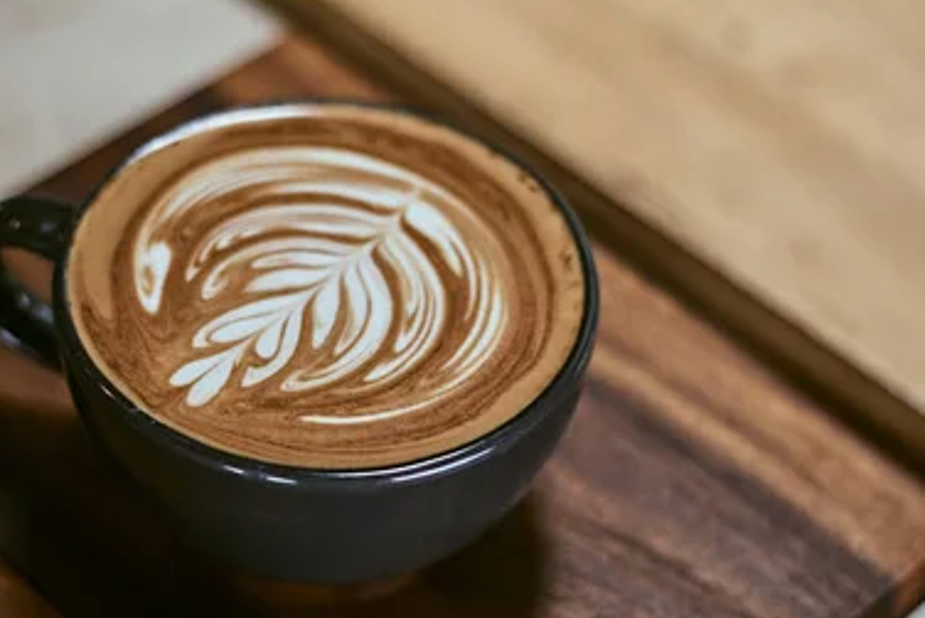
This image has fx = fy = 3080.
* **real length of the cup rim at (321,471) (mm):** 103
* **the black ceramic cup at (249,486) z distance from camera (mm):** 579
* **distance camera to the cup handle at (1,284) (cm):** 64.1
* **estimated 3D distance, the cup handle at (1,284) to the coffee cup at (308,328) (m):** 0.072
